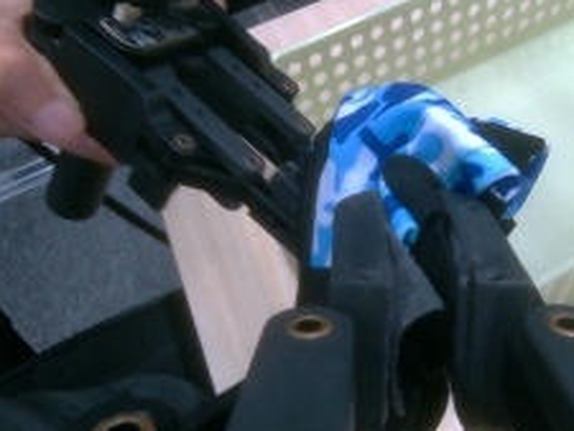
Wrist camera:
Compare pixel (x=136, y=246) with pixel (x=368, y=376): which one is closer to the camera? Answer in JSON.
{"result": "pixel (x=368, y=376)"}
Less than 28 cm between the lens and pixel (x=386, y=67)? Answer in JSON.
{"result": false}
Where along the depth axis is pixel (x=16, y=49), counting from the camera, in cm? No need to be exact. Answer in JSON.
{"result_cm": 19}
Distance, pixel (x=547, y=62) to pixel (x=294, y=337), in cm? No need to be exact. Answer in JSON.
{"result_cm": 40}
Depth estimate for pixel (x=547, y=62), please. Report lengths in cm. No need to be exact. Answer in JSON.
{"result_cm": 39}
